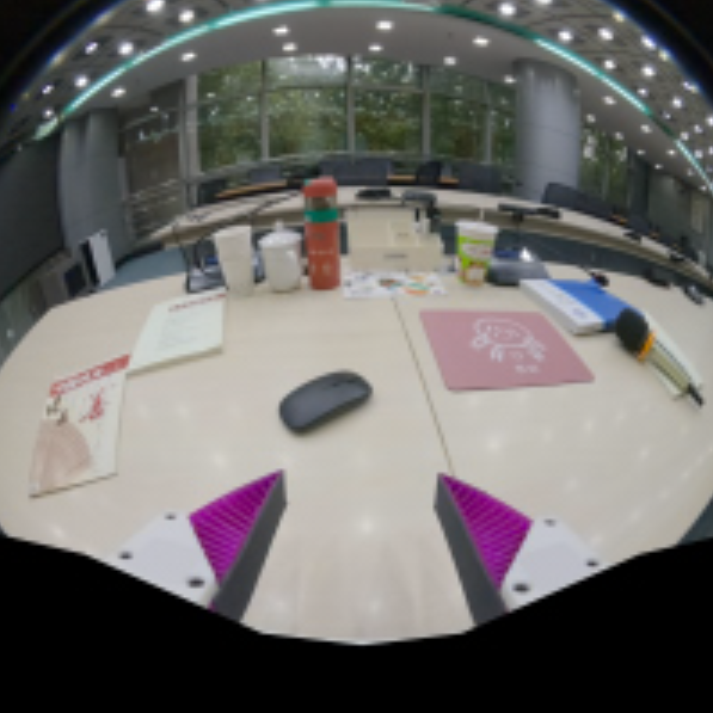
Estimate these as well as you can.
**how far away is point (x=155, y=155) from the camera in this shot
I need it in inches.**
I'd say 139.0 in.

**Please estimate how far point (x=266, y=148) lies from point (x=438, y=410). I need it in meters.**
About 5.314 m apart.

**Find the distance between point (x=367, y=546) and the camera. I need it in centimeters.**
About 22.8 cm.

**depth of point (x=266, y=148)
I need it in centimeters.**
I'd say 410.1 cm.

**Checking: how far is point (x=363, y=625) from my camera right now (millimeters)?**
About 168 mm from the camera.

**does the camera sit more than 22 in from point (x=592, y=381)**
no

